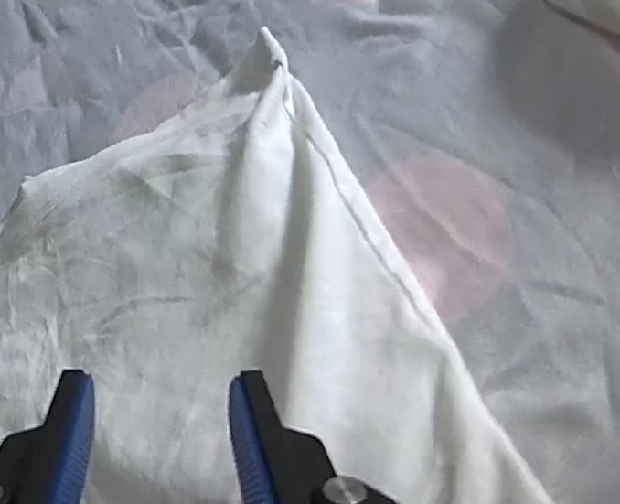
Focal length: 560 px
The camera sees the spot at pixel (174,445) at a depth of 21.2 cm.
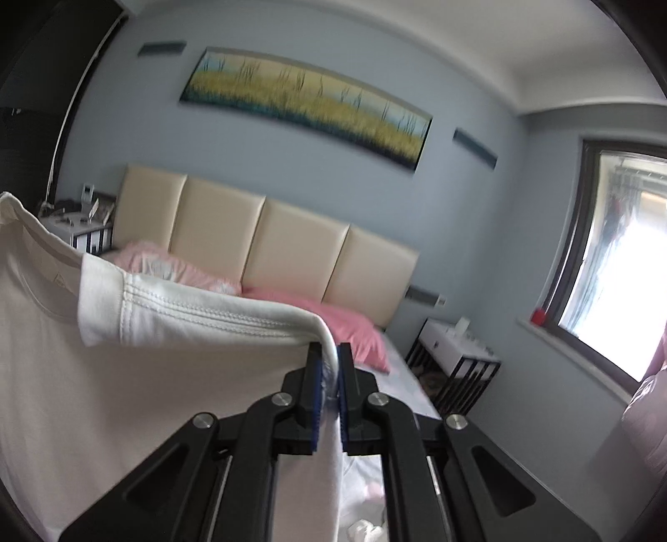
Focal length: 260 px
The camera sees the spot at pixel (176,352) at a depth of 10.8 cm.
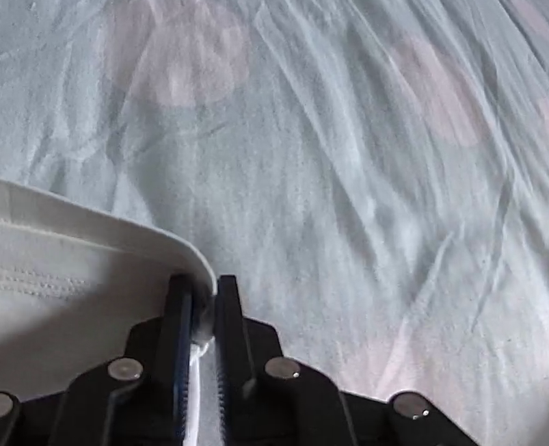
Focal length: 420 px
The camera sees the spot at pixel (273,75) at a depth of 17.8 cm.
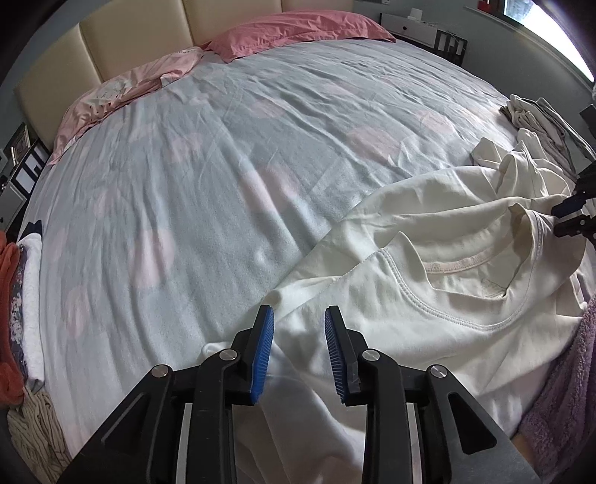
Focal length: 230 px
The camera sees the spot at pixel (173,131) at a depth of 31.7 cm.
